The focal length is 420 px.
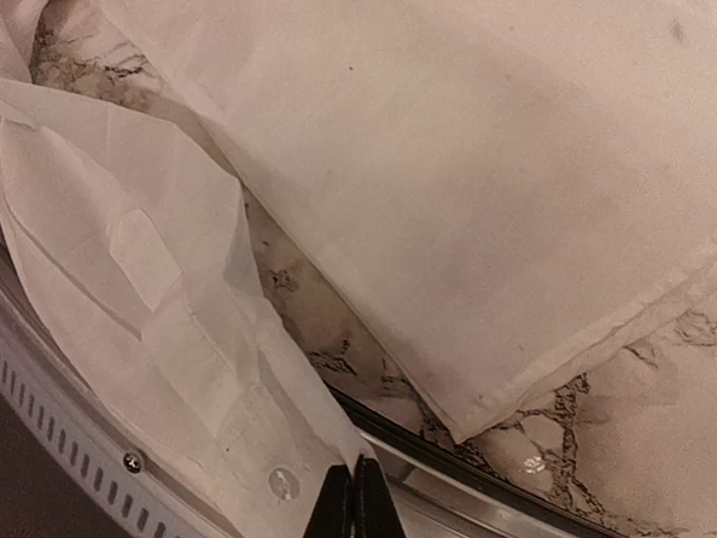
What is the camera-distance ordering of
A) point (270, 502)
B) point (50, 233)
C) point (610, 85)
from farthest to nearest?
point (50, 233) → point (270, 502) → point (610, 85)

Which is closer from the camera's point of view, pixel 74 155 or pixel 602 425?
pixel 602 425

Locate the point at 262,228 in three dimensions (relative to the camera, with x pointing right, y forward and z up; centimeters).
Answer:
(-3.5, 14.8, 1.5)

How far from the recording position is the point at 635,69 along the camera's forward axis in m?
0.109

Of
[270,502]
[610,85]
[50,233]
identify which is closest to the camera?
[610,85]

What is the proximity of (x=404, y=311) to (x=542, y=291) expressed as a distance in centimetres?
4.5

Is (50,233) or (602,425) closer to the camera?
(602,425)

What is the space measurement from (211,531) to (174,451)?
42 mm

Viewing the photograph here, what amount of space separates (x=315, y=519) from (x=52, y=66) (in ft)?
0.895

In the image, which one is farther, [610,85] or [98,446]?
[98,446]

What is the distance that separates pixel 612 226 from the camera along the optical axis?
116 millimetres

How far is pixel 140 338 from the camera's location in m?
0.150

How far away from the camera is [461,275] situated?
12.9cm

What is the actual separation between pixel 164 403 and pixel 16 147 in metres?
0.149

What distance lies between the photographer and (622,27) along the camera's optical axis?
11.0 centimetres

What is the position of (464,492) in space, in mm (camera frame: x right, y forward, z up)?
(38, 128, -78)

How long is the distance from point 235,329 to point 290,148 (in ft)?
0.217

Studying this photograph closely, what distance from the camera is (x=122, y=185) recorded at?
14.8 cm

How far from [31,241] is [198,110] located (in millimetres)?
104

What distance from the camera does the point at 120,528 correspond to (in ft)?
0.534

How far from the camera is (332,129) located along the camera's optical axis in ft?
0.459

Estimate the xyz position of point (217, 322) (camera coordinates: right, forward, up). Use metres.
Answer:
(-0.047, 0.134, -0.018)

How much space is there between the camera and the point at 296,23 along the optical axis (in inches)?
5.64
